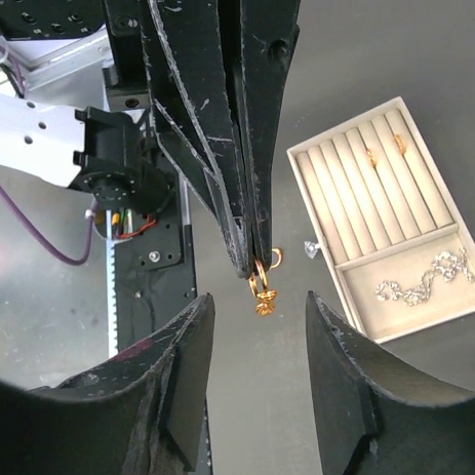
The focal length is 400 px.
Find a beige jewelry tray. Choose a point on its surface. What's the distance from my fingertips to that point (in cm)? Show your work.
Where the fingertips would meet: at (259, 304), depth ~ 14.9 cm
Beige jewelry tray: at (385, 214), depth ~ 41.0 cm
Ahead = object depth - fingertip depth = 41.0 - 14.9 = 26.1 cm
Right of the fingertips ~ 12.2 cm
Down from the fingertips ~ -5.6 cm
Total distance = sqrt(ahead**2 + right**2 + down**2) = sqrt(26.1**2 + 12.2**2 + (-5.6)**2) = 29.3 cm
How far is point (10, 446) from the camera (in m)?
0.035
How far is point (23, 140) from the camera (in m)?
0.350
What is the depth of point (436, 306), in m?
0.386
